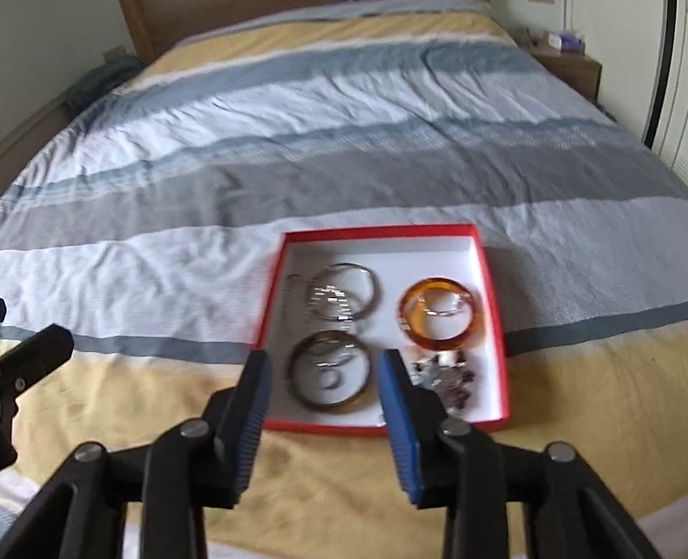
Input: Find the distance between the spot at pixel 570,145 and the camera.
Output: About 50.9 cm from the camera.
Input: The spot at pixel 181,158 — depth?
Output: Approximately 63.4 cm.
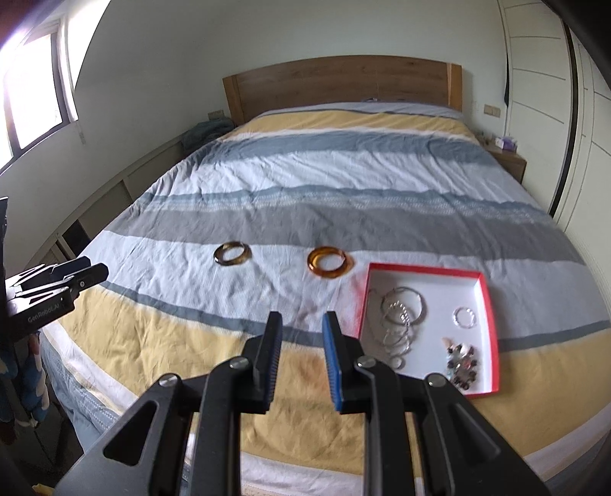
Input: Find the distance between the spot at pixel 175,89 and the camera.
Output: About 145.6 cm from the camera.
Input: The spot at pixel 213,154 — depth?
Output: Approximately 117.1 cm.
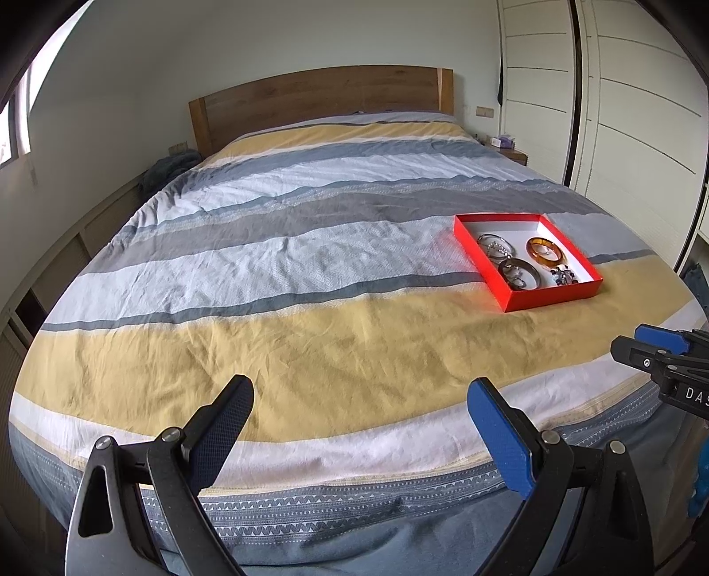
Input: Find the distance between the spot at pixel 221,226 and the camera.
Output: About 57.4 cm from the camera.
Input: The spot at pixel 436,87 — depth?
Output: Approximately 145.2 cm.
